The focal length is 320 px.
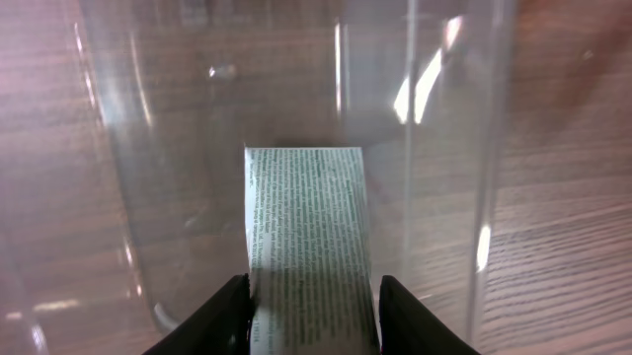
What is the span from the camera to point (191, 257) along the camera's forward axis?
6.62 inches

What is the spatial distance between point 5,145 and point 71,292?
0.076 m

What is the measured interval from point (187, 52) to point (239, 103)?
31mm

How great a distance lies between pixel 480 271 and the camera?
0.700 ft

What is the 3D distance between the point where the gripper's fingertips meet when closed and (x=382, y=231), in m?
0.102

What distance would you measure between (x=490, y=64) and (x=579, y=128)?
0.081 meters

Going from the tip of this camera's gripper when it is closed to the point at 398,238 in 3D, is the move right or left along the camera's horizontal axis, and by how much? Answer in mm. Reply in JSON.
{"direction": "right", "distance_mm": 50}

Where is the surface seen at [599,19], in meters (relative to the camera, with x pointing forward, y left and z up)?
(0.187, -0.166, 0.094)

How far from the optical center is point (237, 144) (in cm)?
15.9

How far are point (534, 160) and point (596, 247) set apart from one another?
96 mm

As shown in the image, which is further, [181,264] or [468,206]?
[468,206]

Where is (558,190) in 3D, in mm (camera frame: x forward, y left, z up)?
(211, -160, -8)

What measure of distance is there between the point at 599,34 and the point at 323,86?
17.2 cm

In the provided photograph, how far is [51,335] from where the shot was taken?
0.162 m

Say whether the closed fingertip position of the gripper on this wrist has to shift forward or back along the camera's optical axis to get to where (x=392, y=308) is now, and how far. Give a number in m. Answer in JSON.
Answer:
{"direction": "back", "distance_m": 0.018}

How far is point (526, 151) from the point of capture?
0.650 feet

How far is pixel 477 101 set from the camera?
182 mm

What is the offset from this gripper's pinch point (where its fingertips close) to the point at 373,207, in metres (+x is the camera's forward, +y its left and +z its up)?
(0.089, -0.033, 0.017)

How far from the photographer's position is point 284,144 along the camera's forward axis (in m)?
0.164

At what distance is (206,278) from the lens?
6.80 inches

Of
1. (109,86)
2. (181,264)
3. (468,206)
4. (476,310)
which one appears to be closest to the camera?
(109,86)

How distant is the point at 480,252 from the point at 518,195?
4.4 centimetres

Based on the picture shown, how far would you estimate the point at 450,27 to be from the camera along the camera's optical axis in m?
0.168

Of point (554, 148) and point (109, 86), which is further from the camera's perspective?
point (554, 148)

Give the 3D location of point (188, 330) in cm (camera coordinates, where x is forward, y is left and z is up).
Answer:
(6.2, 2.5, -3.0)

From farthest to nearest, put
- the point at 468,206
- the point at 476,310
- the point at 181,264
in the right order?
the point at 476,310, the point at 468,206, the point at 181,264

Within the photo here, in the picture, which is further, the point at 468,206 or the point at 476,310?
the point at 476,310
